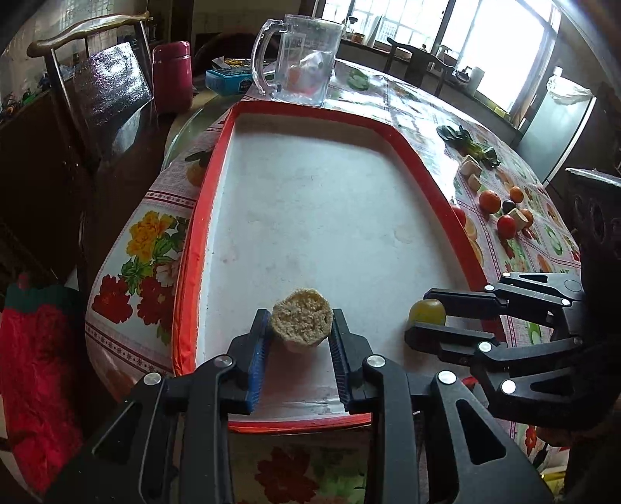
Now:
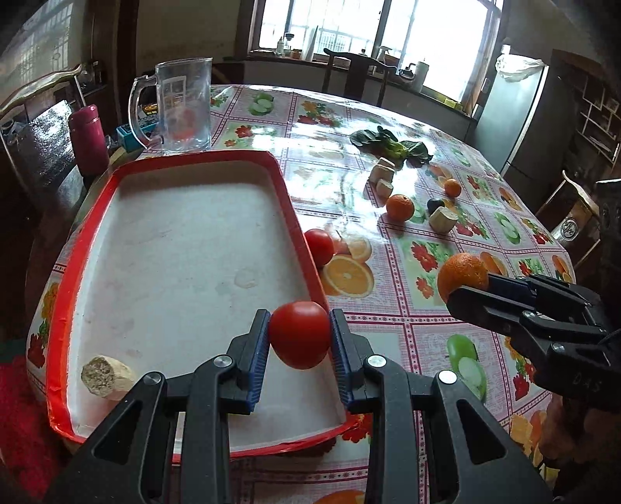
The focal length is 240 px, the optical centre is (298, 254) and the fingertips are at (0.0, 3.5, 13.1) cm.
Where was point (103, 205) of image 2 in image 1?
[226, 135]
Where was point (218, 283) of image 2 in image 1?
[380, 234]
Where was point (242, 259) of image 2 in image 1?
[393, 216]
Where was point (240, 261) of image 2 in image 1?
[392, 218]
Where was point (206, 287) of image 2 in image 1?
[368, 236]
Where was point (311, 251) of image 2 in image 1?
[459, 222]
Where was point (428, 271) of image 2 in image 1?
[510, 259]
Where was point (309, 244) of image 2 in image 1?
[456, 215]
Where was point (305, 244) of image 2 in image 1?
[453, 214]
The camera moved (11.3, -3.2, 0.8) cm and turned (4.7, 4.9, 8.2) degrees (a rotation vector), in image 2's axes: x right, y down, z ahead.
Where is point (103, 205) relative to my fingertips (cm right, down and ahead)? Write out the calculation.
In image 1: (226, 135)
Lens distortion: too large to triangulate
Estimated depth ~ 19.2 cm
Right of the camera ~ -21.3 cm
Down from the camera ~ -5.4 cm
Offset = (right, down, depth) - fingertips = (-21.3, -5.4, 19.2) - (0.0, 3.5, 13.1) = (-21.3, -8.9, 6.1) cm
Between the fingers? no
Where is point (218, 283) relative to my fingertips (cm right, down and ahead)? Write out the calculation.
In image 1: (380, 234)
Lens distortion: small
Without the rotation = (380, 234) rotated by (-4.7, -4.9, -8.2) degrees = (355, 244)
Disparity in x = 355 - 218 = 137 px
Pixels from centre = 355 - 298 = 57 px
Depth = (focal length * move right - pixels from centre * move ahead) / disparity = (240 * 11.3 - 57 * 0.8) / 137 = (2712 - 45.6) / 137 = 2666.4 / 137 = 19.5 cm
Right of the camera ~ -6.8 cm
Down from the camera ~ 2.5 cm
Offset = (right, down, depth) - fingertips = (-6.8, 2.5, 19.5) - (0.0, 3.5, 13.1) = (-6.8, -1.0, 6.4) cm
Between the fingers? no
